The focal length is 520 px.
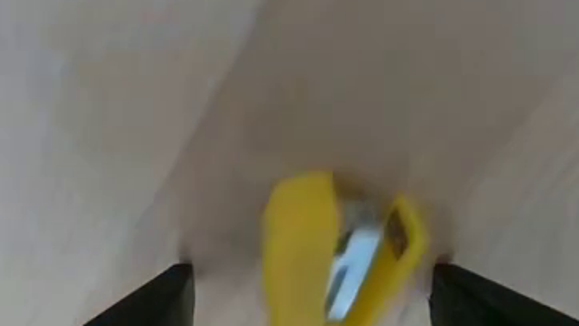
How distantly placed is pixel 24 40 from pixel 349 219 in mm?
63

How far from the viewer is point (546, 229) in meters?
0.10

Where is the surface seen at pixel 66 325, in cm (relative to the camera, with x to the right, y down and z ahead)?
(-4.9, 3.6, 10.9)

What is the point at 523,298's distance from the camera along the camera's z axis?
87mm

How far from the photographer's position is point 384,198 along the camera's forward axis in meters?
0.10

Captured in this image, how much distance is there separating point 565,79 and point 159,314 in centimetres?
7.5

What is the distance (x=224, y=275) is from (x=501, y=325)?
51mm

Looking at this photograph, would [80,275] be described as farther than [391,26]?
Yes

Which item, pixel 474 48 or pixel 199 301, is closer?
pixel 474 48

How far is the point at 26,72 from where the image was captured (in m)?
0.09

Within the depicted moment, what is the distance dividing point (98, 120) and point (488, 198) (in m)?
0.07

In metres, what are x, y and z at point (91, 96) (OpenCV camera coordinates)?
(-0.034, -0.011, 0.087)

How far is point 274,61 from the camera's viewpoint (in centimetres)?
8.5

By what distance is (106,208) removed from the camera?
0.317 ft

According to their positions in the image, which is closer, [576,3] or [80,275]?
[576,3]

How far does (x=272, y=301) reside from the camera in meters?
0.09

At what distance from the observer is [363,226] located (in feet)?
0.31

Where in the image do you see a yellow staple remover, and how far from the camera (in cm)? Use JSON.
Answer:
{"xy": [335, 272], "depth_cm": 9.5}
